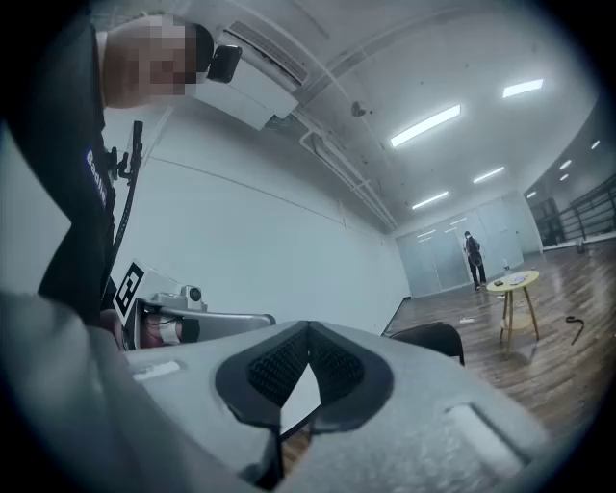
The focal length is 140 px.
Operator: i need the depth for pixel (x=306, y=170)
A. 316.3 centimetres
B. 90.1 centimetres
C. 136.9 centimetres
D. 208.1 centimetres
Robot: D
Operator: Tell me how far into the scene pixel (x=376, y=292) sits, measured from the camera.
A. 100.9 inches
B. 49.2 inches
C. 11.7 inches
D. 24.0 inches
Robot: A
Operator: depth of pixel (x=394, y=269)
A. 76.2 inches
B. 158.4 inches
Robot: B
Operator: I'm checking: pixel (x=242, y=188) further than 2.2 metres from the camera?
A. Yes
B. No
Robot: B
